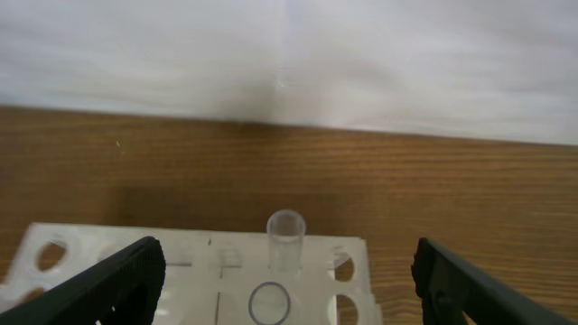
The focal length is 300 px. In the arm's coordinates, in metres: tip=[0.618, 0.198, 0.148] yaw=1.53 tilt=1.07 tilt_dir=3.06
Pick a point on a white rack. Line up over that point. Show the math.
White rack: pixel (90, 253)
Where the gripper would land: (276, 291)
Gap right in the picture ~ -0.098 m
Gap up in the picture ~ 0.013 m
Picture right, in the arm's axes = (cos(yaw), sin(yaw)) = (cos(1.53), sin(1.53)) = (0.041, 0.999)
Picture up, in the arm's axes = (-sin(yaw), cos(yaw)) = (-0.999, 0.041)
Move = gap right * picture right + gap up * picture up = -0.098 * (0.041, 0.999) + 0.013 * (-0.999, 0.041) = (-0.017, -0.097) m
New position = tip + move = (0.618, 0.198) + (-0.017, -0.097) = (0.601, 0.101) m
Distance to move = sqrt((-0.017)**2 + (-0.097)**2) = 0.098 m
Lined up before the move (within 0.02 m)? 0.098 >= 0.02, so no
